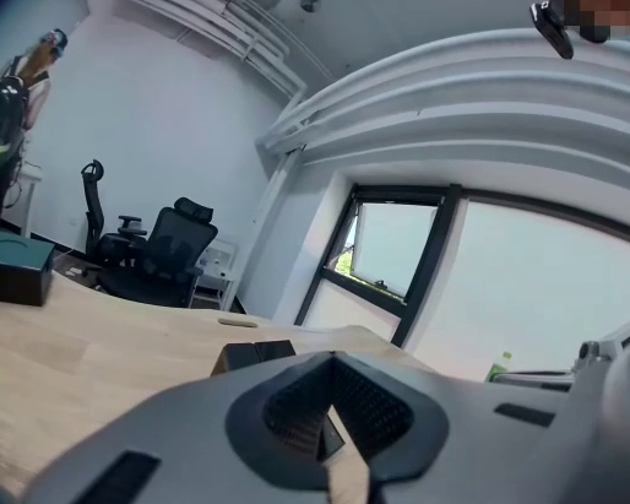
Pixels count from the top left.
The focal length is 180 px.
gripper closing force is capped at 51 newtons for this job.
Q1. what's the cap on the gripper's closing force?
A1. it's capped at 51 newtons.

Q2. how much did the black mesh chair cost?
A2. i can't tell its price from the photo.

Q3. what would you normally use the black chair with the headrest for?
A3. sitting at a desk

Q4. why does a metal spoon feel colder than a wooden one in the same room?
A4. metal conducts heat away from your hand faster than wood does.

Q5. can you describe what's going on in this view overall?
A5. it's a tilted, wide-angle view of a white-walled room with pipes running along the top and a dark-framed window. there's a light wooden table in front with a dark box on it, and black mesh office chairs behind it. a grey gripper fills the bottom of the view, and someone is standing over at the far left.

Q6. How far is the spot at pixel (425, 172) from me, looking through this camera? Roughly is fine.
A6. 1.0 metres.

